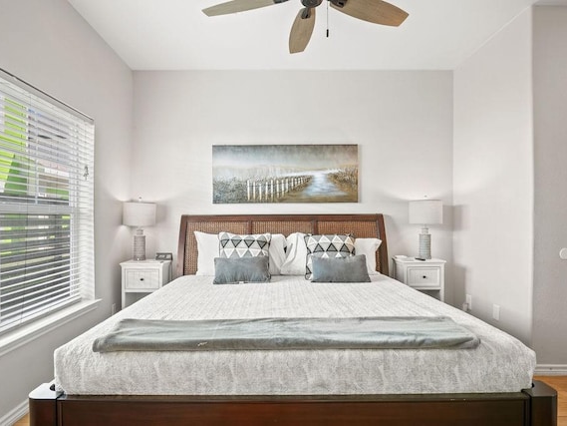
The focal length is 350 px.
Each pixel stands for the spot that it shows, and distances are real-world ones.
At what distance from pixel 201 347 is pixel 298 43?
6.64 ft

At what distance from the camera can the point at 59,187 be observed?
8.64 ft

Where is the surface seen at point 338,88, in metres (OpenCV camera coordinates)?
(0.60, -1.37, 3.83)

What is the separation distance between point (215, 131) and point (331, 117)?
1280mm

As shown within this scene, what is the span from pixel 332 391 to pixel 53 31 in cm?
291

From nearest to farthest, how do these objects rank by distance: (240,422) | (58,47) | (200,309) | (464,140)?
1. (240,422)
2. (200,309)
3. (58,47)
4. (464,140)

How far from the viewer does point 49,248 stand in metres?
2.53

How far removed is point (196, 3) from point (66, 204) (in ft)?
6.08

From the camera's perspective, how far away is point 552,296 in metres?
2.73

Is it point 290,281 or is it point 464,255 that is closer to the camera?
point 290,281

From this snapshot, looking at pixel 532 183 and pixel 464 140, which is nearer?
pixel 532 183

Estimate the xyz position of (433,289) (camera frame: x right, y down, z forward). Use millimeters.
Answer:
(1541, 786, 3585)

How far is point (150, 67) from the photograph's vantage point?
3.74 metres

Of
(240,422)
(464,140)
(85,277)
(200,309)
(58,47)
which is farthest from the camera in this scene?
(464,140)

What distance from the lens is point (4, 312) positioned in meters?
2.08

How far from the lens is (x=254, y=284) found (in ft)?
9.55

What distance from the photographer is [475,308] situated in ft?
11.5

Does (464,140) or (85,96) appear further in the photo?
(464,140)

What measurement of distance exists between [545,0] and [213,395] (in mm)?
3525

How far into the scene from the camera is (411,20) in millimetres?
2870

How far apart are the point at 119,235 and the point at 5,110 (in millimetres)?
1672

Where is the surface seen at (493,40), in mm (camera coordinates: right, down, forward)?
(1919, -1574, 3200)

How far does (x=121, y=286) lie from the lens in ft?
11.7
